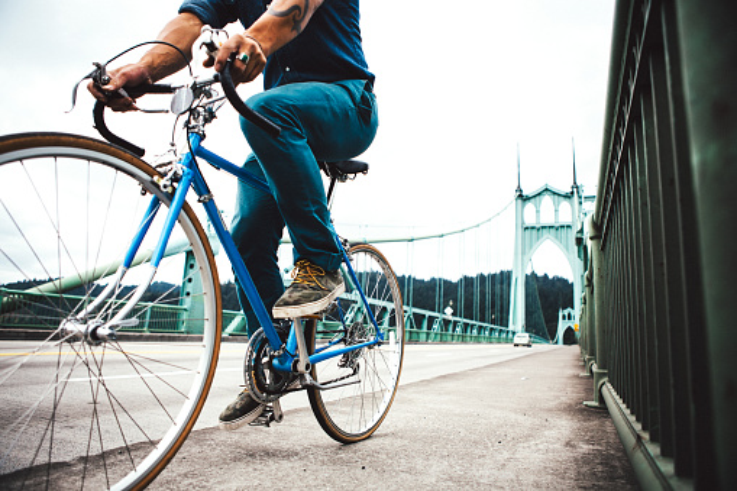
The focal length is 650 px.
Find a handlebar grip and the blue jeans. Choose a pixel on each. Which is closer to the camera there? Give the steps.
Handlebar grip: at (242, 106), depth ≈ 133.5 cm
Blue jeans: at (297, 175), depth ≈ 159.7 cm
Compare the depths: 133.5 < 159.7
Answer: handlebar grip
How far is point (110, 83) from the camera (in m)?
1.407
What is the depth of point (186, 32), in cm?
164.7
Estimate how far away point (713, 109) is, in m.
0.813
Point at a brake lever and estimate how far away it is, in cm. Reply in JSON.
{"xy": [94, 77], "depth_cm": 137.4}
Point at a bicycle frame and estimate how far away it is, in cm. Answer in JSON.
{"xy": [233, 258], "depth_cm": 158.5}
